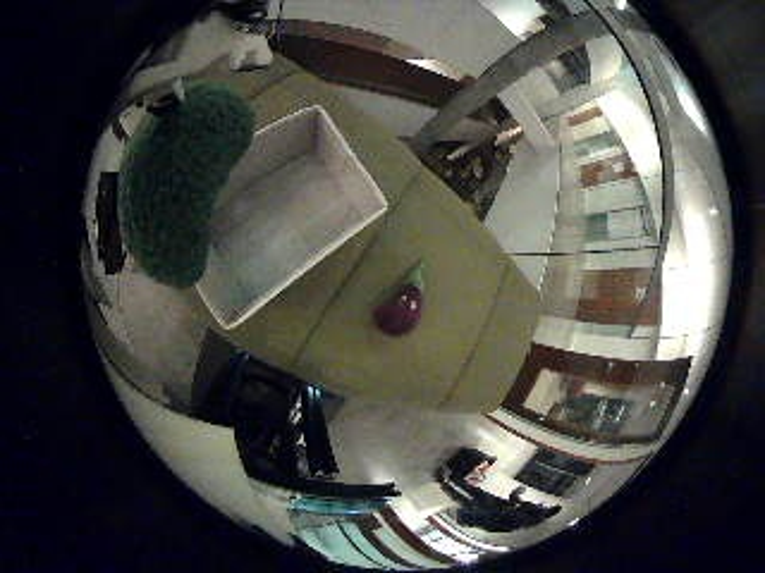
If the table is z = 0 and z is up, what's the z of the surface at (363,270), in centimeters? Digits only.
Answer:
0.0
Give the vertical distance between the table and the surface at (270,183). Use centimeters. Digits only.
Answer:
2.2
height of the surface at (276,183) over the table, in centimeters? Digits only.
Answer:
2.2
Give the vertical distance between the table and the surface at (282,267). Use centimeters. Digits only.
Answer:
1.7
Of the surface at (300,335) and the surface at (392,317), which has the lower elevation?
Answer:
surface at (300,335)
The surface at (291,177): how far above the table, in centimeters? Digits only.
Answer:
2.1
